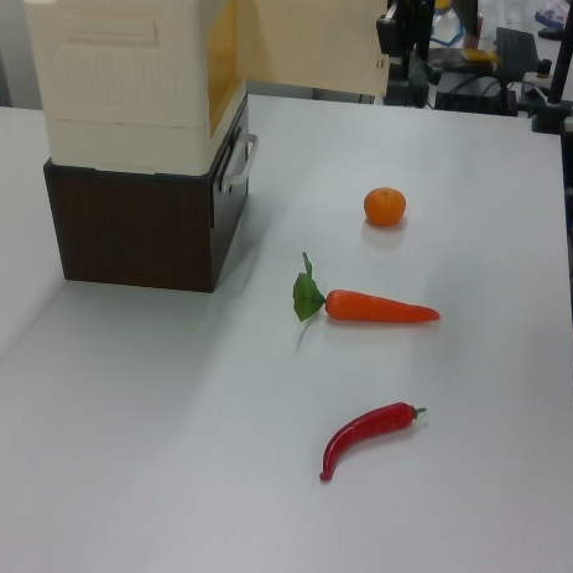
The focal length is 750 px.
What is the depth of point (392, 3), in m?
1.01
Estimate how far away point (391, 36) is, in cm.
101.7
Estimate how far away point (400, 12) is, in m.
1.01
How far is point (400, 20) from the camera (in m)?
1.02
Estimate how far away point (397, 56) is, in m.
1.06
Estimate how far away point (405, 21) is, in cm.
103.1
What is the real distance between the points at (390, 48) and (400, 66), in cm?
3.8
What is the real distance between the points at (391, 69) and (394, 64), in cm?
0.8
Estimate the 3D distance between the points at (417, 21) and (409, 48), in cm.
3.8
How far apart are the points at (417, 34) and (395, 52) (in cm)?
6.5
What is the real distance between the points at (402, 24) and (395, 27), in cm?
3.2
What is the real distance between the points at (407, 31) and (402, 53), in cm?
3.1
